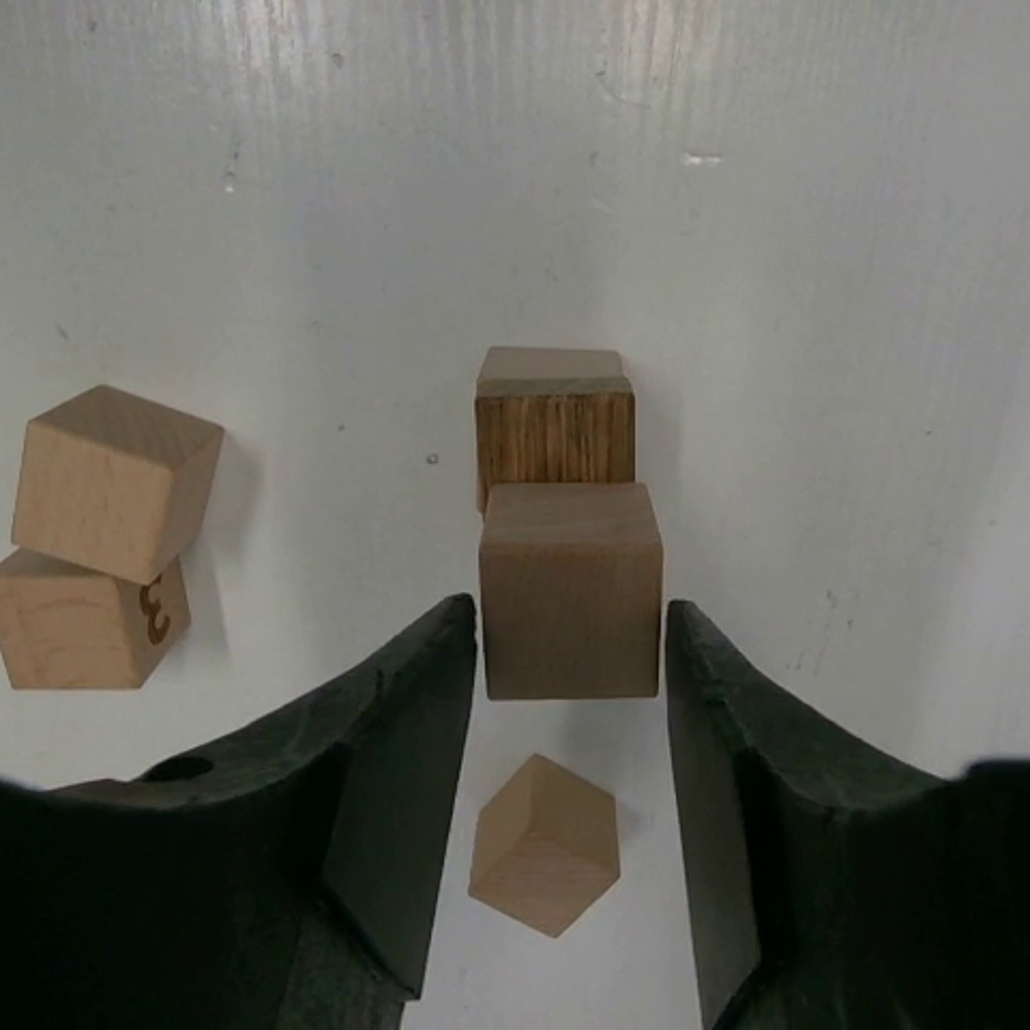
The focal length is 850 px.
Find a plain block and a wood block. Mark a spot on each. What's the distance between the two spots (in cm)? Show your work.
Plain block: at (554, 408), depth: about 15.7 cm
Wood block: at (546, 857), depth: about 22.0 cm
Difference across the image: about 11.0 cm
Depth difference = 22.0 - 15.7 = 6.3 cm
Total distance = sqrt(difference across the image^2 + depth difference^2) = sqrt(11.0^2 + 6.3^2) = 12.7 cm
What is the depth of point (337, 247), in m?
0.185
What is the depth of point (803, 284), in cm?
19.1
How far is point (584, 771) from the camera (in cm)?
24.5
